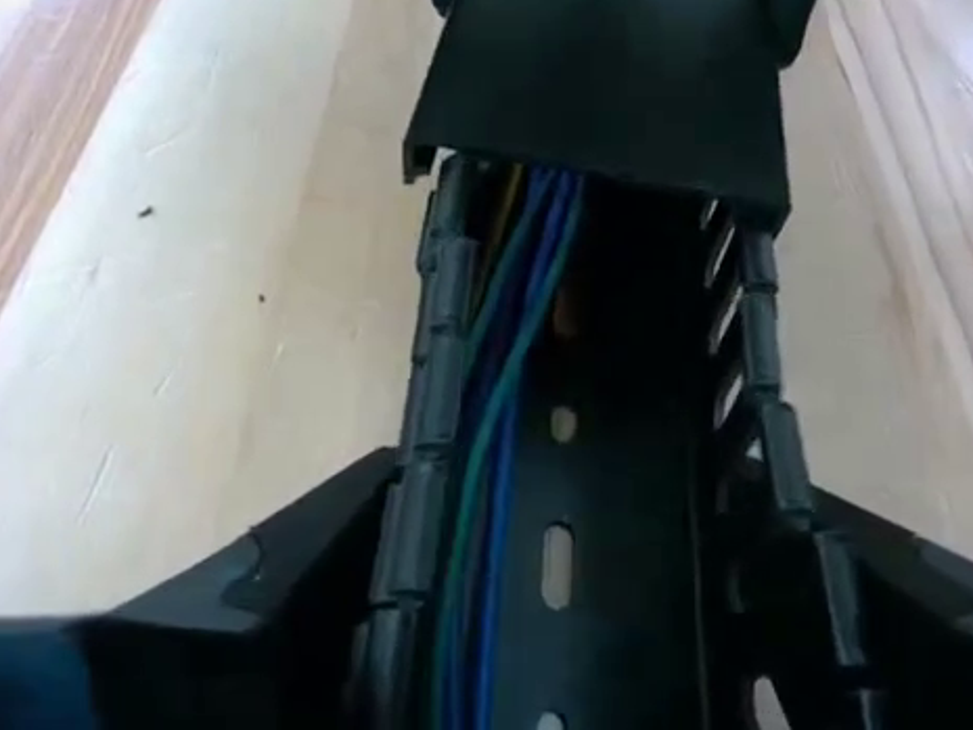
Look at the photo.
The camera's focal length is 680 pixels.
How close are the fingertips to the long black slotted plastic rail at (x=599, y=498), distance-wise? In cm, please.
0.7cm
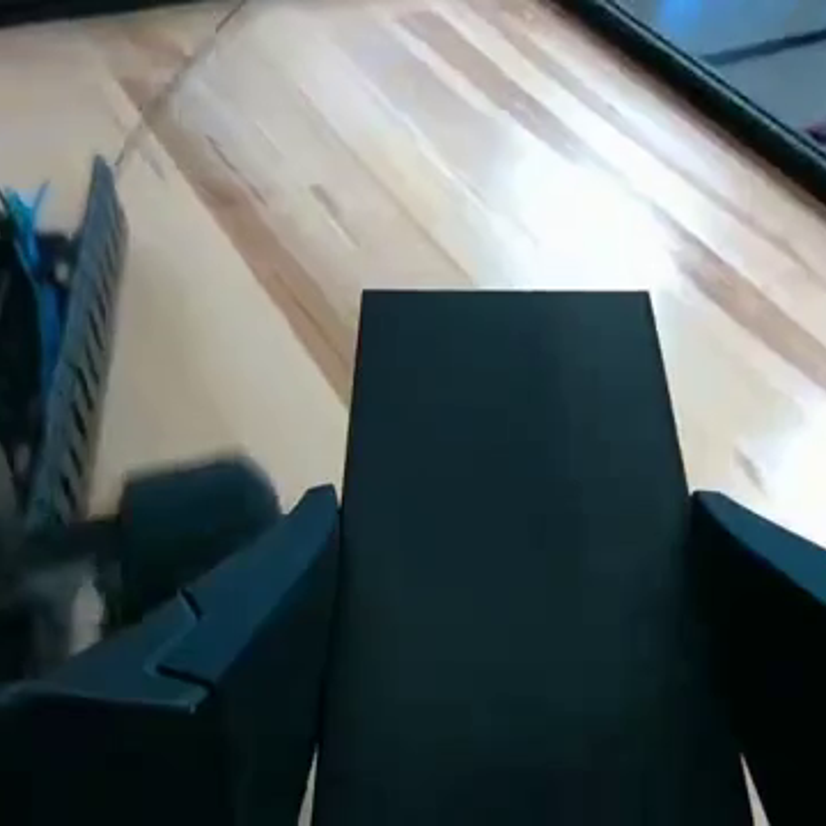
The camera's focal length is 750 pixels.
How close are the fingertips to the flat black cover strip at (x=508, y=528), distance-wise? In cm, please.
1.7cm
